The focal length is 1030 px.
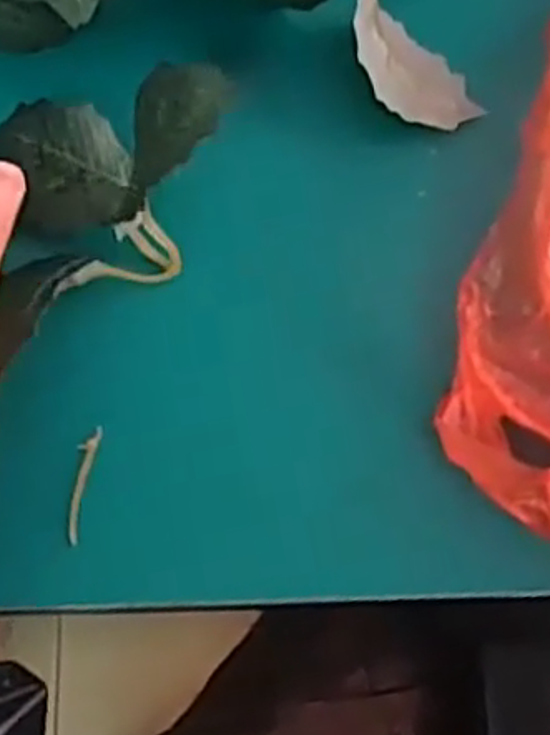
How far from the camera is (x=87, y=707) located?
1021 mm

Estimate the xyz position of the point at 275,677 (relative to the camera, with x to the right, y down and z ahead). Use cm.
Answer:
(0.0, 14.3, 48.6)

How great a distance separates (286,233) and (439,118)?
0.06 meters

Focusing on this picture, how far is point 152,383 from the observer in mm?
310

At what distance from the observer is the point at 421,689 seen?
0.47 meters

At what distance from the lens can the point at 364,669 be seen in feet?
1.53

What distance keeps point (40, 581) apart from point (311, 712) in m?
0.20

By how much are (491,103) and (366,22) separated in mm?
50

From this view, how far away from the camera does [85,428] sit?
0.987ft

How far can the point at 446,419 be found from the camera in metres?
0.30

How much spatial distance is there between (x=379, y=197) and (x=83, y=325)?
0.10 metres

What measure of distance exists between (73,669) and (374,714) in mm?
632

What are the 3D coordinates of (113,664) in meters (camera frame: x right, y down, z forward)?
(-0.159, 0.291, 1.033)

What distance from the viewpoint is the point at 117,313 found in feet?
1.00

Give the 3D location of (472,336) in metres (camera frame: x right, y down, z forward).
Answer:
(0.055, -0.009, 0.291)

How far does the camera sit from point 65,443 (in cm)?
29.7

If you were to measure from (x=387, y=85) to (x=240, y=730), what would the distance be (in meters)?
0.29

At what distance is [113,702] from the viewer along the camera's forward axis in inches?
40.48
